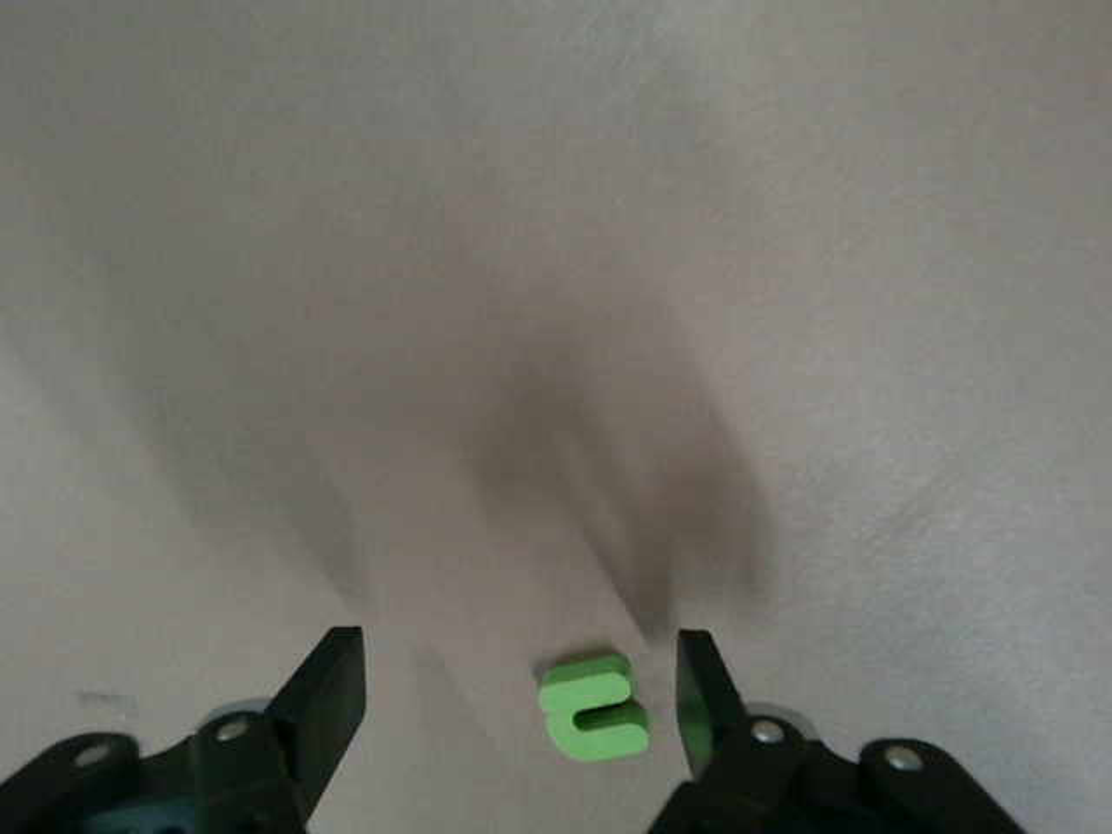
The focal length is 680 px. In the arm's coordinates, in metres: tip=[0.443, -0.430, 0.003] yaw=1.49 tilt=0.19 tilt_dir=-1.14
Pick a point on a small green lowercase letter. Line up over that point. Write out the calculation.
Small green lowercase letter: pixel (595, 706)
Spot straight below the gripper: (528, 657)
Gap right in the image ≈ 0.017 m
Gap up in the image ≈ -0.013 m
Image right, in the arm's axes = (cos(yaw), sin(yaw)) = (cos(1.49), sin(1.49)) = (0.081, 0.997)
Image up, in the arm's axes = (-sin(yaw), cos(yaw)) = (-0.997, 0.081)
Move = gap right × image right + gap up × image up = 0.017 × (0.081, 0.997) + (-0.013) × (-0.997, 0.081) = (0.014, 0.016) m
New position = tip + move = (0.443, -0.430) + (0.014, 0.016) = (0.457, -0.414) m
Distance to move = √(0.014² + 0.016²) = 0.021 m
Lined up to begin with (within 0.02 m)? 0.021 ≥ 0.02, so no
